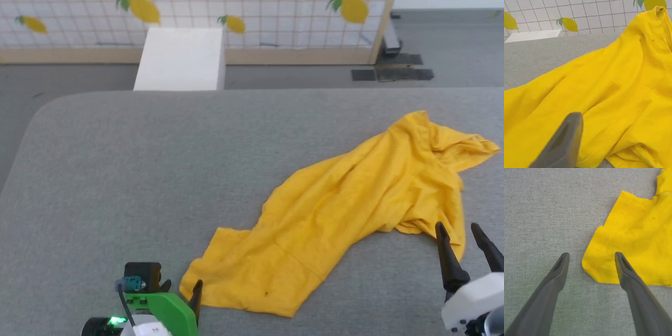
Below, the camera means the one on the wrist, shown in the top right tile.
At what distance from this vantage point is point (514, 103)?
0.889ft

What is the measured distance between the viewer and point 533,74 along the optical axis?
0.368m

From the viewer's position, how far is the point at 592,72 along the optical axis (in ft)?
0.919

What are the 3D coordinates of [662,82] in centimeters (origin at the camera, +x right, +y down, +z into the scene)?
(8.0, -0.2, 24.9)

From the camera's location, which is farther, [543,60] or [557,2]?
[557,2]

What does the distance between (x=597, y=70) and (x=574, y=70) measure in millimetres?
27

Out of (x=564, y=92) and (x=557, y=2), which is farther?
(x=557, y=2)

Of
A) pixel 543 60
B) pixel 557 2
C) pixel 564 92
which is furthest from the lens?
pixel 557 2

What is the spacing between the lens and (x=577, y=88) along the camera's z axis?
27.2 centimetres

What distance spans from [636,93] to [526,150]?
0.125 meters

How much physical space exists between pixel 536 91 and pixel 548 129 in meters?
0.052

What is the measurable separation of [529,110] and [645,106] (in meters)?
0.129

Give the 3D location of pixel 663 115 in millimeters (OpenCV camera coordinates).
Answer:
(74, 31, 225)

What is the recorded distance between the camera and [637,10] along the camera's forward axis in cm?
89.7

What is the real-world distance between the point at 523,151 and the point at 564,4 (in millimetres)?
792

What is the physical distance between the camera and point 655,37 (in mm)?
279

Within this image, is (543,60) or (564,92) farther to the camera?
(543,60)

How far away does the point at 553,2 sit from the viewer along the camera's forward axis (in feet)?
3.095

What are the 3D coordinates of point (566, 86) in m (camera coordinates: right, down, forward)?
(-0.023, 0.003, 0.274)

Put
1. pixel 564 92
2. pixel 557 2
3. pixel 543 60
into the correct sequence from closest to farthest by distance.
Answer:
pixel 564 92
pixel 543 60
pixel 557 2

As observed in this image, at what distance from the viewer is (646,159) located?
0.197m

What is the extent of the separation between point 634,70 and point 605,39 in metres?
0.165

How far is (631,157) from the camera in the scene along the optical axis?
0.214 meters
